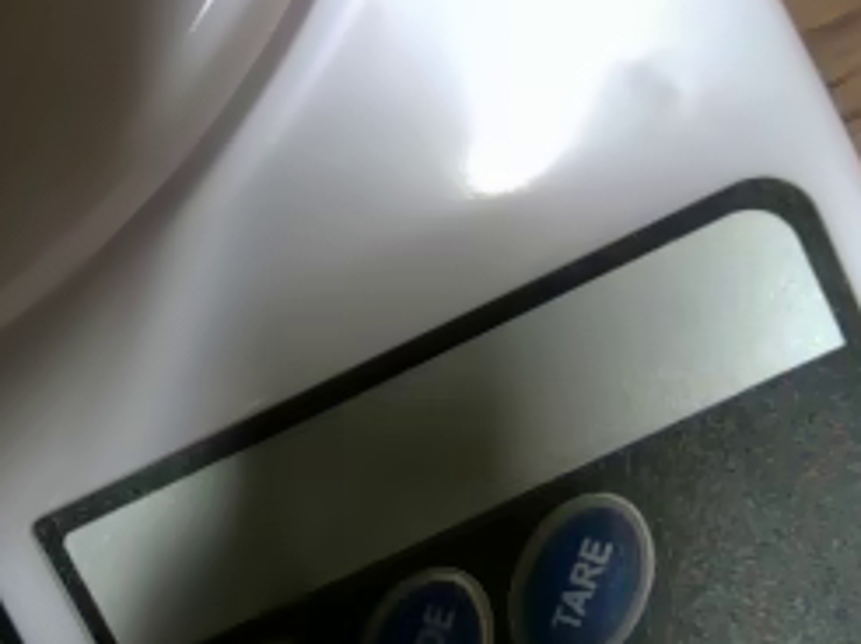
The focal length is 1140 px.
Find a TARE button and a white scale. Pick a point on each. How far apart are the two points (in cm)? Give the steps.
TARE button: at (586, 565), depth ≈ 9.3 cm
White scale: at (400, 278), depth ≈ 9.2 cm
Offset in the image plane ≈ 2.8 cm
Depth offset = 9.3 - 9.2 = 0.1 cm
Distance = √(offset in the image plane² + depth offset²) = √(2.8² + 0.1²) = 2.8 cm
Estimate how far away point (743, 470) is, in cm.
9.1
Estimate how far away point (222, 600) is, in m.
0.10
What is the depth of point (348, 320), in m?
0.09
